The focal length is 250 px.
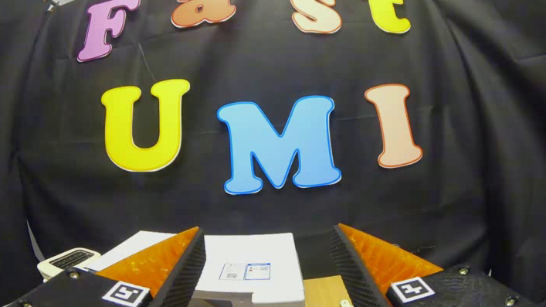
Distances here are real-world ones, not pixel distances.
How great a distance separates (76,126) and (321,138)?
2.702 feet

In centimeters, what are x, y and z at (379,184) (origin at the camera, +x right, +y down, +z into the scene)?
(32.7, 11.5, 70.6)

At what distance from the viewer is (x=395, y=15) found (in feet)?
2.349

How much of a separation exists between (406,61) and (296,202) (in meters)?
0.655

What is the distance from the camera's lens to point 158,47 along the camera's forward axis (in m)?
0.675

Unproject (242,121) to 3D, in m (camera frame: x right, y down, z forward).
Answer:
(-0.088, -0.104, 0.692)

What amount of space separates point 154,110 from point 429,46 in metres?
1.014

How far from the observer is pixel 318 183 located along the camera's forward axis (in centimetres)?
70.2

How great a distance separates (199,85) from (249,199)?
1.338 ft

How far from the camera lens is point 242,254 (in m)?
0.467

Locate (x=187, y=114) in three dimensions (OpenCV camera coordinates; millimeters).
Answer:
(-251, -125, 683)

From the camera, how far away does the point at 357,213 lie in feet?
2.302

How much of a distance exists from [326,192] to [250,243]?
28.9cm

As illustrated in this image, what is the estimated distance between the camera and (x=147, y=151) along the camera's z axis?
26.39 inches

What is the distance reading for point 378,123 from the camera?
2.335ft

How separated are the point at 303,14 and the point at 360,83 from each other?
1.082ft

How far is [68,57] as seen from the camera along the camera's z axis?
0.627 meters

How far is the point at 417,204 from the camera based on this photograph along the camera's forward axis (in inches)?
27.64
